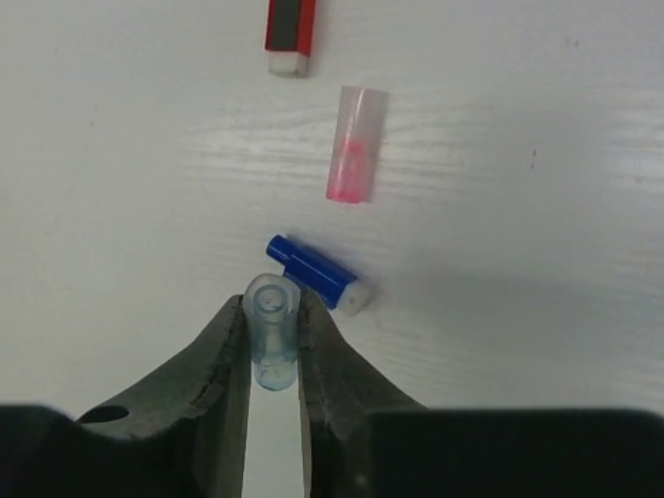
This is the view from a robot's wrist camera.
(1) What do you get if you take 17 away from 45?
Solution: 28
(2) Give me the depth of the pink cap at (354, 144).
Solution: 192 mm.
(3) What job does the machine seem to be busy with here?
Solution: picking up or placing small items
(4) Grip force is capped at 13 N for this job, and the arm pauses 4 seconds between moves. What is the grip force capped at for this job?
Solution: 13 N
(5) Which is nearest the camera out of the blue cap at (316, 273) and the spot at pixel (172, 410)?
Solution: The spot at pixel (172, 410).
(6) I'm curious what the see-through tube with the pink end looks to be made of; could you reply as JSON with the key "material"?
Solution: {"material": "plastic"}
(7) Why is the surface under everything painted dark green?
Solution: It isn't dark green; the surface is whitish.
